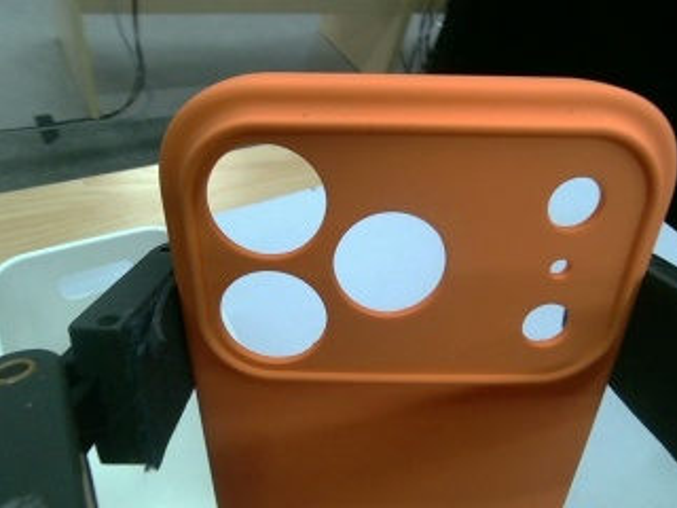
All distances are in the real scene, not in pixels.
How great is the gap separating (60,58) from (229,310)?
1.744 m

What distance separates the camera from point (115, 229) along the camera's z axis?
0.398 meters

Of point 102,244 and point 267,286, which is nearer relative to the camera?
point 102,244

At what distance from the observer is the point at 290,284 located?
38.2 centimetres

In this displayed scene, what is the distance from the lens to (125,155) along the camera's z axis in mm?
1391

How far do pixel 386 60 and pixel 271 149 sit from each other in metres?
1.581

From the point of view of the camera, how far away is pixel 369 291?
395 mm

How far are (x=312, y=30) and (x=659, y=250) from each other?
2.136m

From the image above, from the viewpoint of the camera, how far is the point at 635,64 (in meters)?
1.042

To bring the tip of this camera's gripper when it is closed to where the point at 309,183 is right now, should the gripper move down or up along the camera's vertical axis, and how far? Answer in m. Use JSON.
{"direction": "up", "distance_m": 0.084}

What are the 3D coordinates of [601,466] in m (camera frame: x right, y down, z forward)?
(0.192, 0.155, 0.330)

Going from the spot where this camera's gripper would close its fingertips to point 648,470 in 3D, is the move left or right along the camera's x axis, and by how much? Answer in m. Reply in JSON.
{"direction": "right", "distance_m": 0.219}

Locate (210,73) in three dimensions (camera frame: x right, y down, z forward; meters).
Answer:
(-0.504, -0.714, 1.804)

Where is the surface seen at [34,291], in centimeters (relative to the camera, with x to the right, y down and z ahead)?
(-16.3, 2.0, 24.6)

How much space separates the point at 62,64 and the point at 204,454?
1.792m

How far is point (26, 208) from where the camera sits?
0.392m

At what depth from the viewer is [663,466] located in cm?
34.1

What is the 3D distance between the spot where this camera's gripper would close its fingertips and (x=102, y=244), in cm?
20.4

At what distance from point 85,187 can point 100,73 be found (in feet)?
4.619

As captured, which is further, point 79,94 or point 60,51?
point 60,51

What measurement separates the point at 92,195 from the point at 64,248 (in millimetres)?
197

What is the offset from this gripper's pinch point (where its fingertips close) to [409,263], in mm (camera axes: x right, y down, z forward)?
(54, 3, 315)

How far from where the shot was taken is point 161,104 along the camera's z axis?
5.253 ft

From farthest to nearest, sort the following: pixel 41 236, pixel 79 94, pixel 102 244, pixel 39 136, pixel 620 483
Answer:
pixel 79 94 → pixel 39 136 → pixel 41 236 → pixel 620 483 → pixel 102 244

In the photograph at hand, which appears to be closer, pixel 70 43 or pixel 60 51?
pixel 70 43

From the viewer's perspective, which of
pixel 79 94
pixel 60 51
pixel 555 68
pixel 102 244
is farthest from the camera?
pixel 60 51

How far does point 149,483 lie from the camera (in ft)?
0.858
